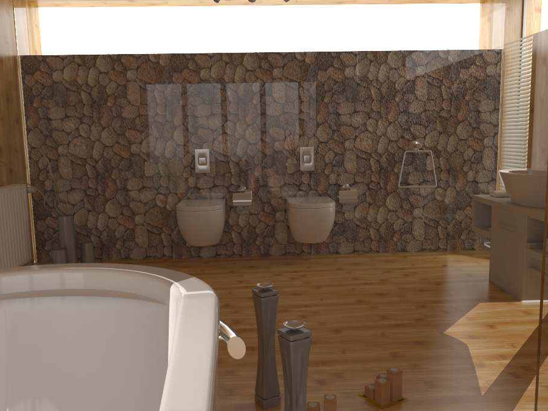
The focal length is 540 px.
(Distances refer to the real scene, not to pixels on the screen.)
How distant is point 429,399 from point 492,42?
3.40 m

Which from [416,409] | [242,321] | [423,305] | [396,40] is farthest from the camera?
[396,40]

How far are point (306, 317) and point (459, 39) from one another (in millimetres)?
2802

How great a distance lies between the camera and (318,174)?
4571 millimetres

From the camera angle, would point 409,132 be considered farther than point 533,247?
Yes

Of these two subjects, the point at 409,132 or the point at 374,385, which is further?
the point at 409,132

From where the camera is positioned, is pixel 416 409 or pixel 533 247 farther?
pixel 533 247

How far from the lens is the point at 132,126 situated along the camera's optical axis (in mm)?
4460

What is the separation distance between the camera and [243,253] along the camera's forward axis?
4.63m

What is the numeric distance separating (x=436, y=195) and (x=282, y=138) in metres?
1.42

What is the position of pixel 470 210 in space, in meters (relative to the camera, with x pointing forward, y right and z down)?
(4.66, 1.70, 0.04)

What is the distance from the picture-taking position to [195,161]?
4504mm

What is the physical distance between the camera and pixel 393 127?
4.54m

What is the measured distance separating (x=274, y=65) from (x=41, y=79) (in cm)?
189

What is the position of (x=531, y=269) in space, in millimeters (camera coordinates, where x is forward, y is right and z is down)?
(3215, 1542, 382)

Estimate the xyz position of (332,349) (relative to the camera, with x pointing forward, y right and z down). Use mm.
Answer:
(2613, 287, 701)

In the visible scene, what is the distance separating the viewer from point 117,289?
4.66 feet

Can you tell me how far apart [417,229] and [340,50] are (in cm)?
166

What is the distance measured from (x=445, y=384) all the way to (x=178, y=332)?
1.55 m

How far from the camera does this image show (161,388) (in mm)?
1318

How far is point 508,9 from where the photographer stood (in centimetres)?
446

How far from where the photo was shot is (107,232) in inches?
180

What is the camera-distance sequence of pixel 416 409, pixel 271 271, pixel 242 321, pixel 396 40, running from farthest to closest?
1. pixel 396 40
2. pixel 271 271
3. pixel 242 321
4. pixel 416 409
